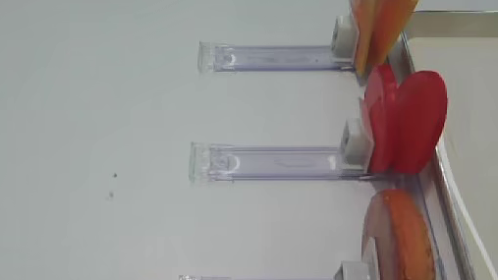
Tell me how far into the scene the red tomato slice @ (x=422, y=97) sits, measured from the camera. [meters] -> 0.333 m
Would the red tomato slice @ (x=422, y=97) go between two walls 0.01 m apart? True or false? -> false
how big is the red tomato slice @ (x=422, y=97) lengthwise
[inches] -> 2.8 in
